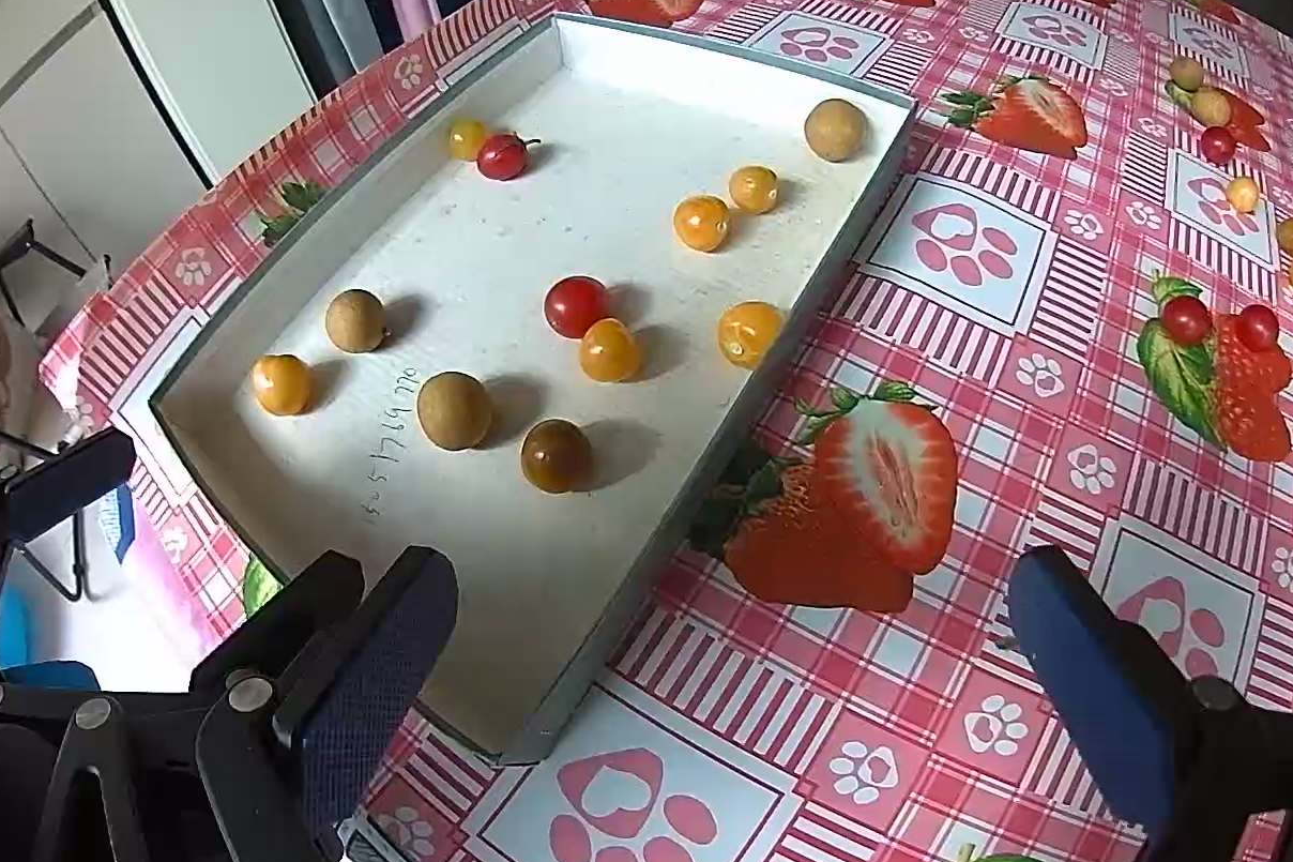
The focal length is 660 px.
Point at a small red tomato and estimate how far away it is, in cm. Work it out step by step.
Location: (576, 303)
Edge pixels: (549, 325), (601, 284)
Apparent size = sqrt((601 - 549)^2 + (325 - 284)^2) = 66 px
True size: about 2.3 cm
Depth = focal length * true size / apparent size = 660 * 2.3 / 66 = 23.0 cm
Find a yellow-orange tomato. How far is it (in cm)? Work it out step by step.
Location: (748, 327)
Edge pixels: (728, 359), (763, 302)
Apparent size = sqrt((763 - 728)^2 + (359 - 302)^2) = 67 px
True size: about 2.2 cm
Depth = focal length * true size / apparent size = 660 * 2.2 / 67 = 21.7 cm
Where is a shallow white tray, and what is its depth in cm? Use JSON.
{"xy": [641, 119], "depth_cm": 31.2}
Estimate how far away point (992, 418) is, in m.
0.217
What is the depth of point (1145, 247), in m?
0.260
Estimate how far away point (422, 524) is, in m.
0.198
